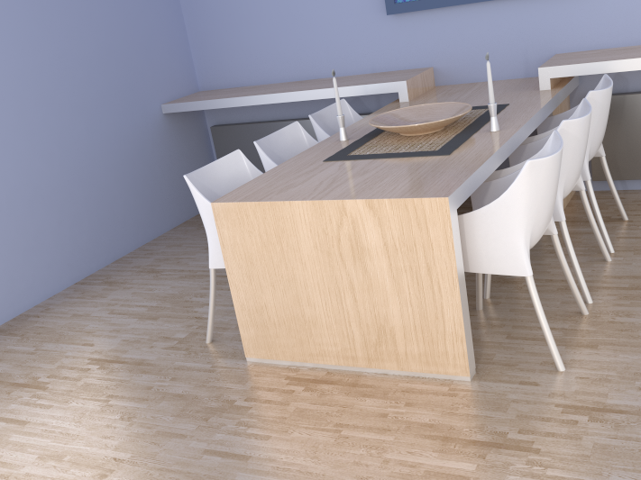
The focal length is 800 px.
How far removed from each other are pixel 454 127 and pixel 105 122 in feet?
7.82

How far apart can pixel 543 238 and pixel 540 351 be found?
1278 mm

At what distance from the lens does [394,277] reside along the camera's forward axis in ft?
9.65

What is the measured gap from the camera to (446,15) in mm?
4875

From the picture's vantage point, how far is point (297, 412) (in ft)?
9.68

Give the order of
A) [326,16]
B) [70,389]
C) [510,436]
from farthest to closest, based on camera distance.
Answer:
[326,16]
[70,389]
[510,436]

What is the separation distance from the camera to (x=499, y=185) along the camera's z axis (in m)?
3.26

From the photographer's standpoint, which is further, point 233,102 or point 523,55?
point 233,102

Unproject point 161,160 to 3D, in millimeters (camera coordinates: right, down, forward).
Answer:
(-1094, -547, 5547)

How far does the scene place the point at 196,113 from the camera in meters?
5.89

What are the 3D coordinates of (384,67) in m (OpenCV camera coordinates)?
(0.41, -1.12, 5.18)

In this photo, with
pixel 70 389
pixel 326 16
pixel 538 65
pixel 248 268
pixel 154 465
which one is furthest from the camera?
pixel 326 16

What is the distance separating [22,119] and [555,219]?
9.71ft

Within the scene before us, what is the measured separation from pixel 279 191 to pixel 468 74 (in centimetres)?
221

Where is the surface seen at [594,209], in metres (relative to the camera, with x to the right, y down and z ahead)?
(1.33, -0.15, 3.86)

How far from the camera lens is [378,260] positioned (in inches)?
116

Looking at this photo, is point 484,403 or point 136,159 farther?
point 136,159

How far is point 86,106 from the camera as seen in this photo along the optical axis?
16.2 ft

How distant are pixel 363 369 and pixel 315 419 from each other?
0.36m

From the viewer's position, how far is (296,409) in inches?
117

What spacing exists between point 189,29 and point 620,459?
4.43 metres

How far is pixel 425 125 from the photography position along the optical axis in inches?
142

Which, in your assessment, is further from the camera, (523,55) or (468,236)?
(523,55)
